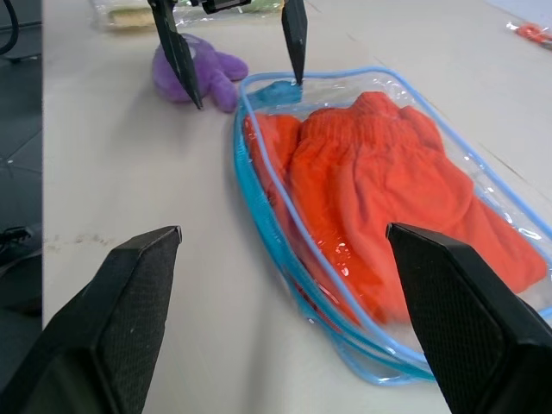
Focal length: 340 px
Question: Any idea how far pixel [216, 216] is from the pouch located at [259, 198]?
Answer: roughly 3.7 cm

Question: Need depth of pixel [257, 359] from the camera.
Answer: The camera is 19.3 cm from pixel [257, 359].

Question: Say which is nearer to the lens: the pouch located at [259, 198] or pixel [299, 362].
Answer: I'd say pixel [299, 362].

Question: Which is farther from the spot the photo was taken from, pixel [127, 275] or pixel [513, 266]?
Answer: That would be pixel [513, 266].

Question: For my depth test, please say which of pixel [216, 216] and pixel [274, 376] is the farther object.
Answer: I think pixel [216, 216].

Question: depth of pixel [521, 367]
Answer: Depth: 5.6 cm.

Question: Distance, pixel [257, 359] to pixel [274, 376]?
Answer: They're about 1.3 cm apart.

